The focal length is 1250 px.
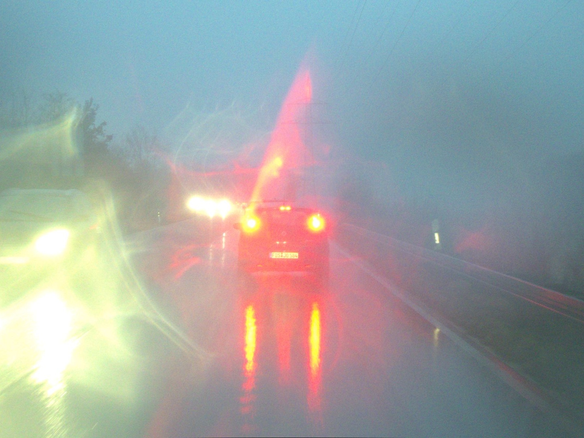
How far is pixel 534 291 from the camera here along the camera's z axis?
14513 mm

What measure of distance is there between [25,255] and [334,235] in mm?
5670

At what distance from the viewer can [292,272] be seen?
2155 centimetres

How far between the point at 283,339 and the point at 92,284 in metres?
3.78

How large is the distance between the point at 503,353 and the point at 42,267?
12.0 meters

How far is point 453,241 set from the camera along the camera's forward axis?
73.2 feet

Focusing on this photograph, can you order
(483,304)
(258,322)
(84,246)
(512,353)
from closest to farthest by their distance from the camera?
(512,353) < (483,304) < (258,322) < (84,246)

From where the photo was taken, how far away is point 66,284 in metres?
22.8

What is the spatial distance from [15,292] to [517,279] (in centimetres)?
1038

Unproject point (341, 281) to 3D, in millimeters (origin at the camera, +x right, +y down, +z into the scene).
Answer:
(859, 1068, 21558)

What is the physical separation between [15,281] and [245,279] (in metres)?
4.34

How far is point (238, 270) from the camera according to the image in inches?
850

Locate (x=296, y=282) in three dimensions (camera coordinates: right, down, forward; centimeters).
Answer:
(8, 109, 2151)

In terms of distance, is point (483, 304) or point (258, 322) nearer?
point (483, 304)

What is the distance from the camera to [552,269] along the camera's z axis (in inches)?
582

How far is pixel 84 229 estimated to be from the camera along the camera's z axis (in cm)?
2322

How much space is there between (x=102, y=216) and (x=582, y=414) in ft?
49.9

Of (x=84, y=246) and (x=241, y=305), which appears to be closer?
(x=241, y=305)

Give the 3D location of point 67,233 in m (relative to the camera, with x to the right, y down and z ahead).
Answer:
(-4.11, 0.27, 22.90)

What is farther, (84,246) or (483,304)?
(84,246)

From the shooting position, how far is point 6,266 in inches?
892

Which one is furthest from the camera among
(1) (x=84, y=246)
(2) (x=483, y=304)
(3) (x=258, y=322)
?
(1) (x=84, y=246)

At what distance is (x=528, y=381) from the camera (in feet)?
35.1
